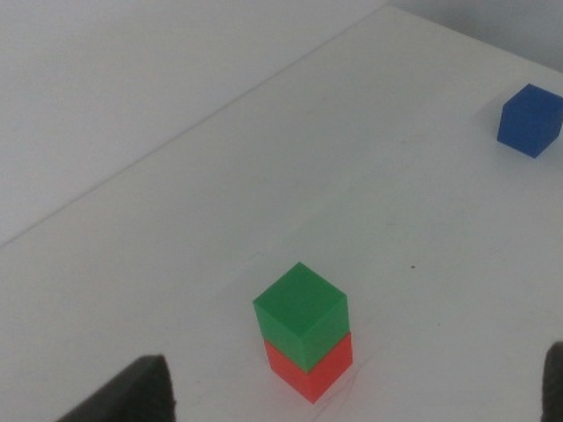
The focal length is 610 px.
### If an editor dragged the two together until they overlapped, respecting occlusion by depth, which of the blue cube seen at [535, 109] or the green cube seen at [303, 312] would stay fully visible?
the green cube

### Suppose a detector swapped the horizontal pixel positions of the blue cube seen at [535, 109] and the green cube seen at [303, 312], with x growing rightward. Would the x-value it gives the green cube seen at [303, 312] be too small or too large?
too large

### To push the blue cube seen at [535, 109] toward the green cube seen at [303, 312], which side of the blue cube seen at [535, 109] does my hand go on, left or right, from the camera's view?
right

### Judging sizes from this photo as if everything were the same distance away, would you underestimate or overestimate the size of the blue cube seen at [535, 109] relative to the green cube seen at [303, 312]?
underestimate

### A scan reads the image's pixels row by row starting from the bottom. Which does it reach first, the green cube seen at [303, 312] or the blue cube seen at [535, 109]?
the green cube

